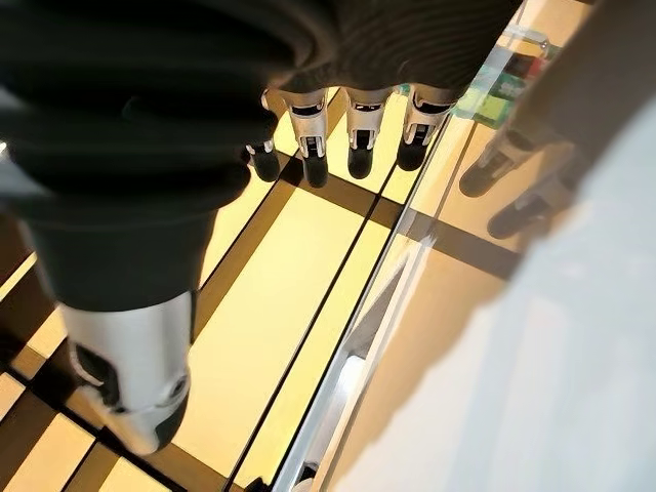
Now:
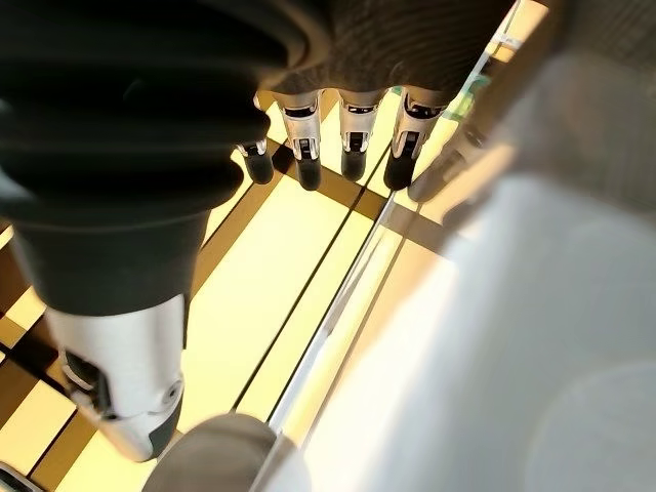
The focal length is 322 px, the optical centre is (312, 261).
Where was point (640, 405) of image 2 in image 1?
out of view
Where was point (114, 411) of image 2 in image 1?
on the gripper
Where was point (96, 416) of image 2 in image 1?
on the gripper
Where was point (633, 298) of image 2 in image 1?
out of view
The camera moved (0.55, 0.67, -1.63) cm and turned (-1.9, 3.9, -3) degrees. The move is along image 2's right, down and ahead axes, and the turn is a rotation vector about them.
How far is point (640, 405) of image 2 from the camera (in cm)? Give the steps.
In image 1: out of view, so can't triangulate
Depth by eye ≈ 13.8 cm
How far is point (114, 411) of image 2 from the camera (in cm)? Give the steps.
In image 1: it moves with the camera, so can't triangulate
Depth by eye ≈ 8.7 cm
